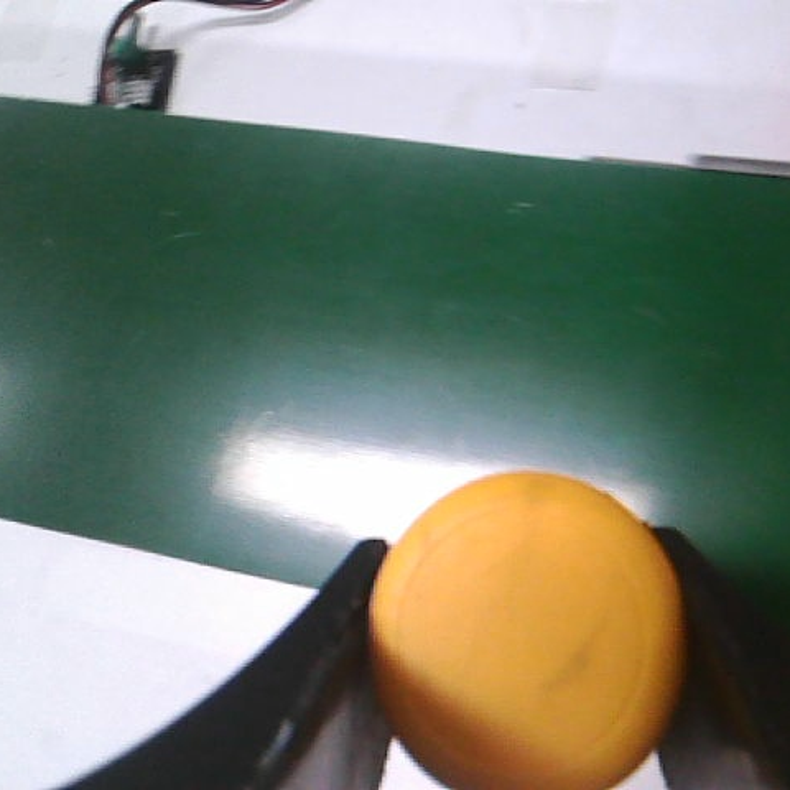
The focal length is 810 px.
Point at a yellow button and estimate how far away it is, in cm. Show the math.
Pixel: (529, 641)
Edges: (372, 631), (682, 631)
Apparent size = 682 - 372 = 310 px
Actual size ≈ 3.4 cm
Distance from the camera = focal length * actual size / apparent size = 810 * 3.4 / 310 = 8.9 cm
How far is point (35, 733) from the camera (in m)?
0.326
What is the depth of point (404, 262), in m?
0.262
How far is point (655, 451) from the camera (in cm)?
23.4
